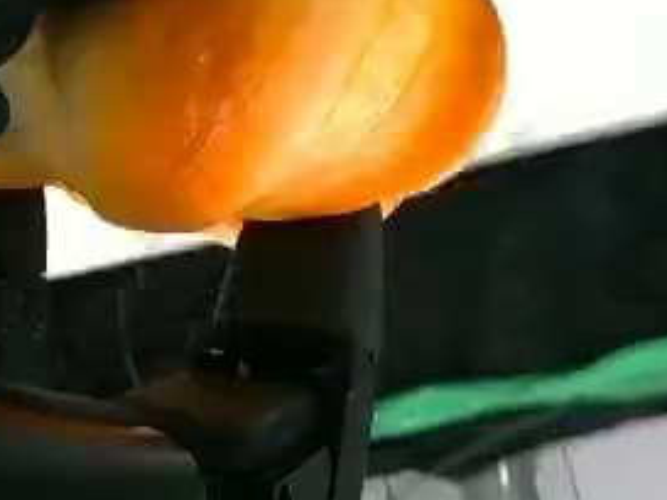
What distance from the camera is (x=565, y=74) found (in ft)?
1.29

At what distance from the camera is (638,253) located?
29.46 inches

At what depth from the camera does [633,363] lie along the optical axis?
0.75 m

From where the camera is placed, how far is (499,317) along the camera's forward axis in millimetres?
748

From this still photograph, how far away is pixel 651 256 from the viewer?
748 mm

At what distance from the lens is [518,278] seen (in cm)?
75.1

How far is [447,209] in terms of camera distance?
30.05 inches

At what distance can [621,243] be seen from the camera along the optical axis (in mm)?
751

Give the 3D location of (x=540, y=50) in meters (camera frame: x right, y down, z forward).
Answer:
(0.074, -0.073, 0.360)

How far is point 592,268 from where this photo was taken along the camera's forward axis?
748 mm
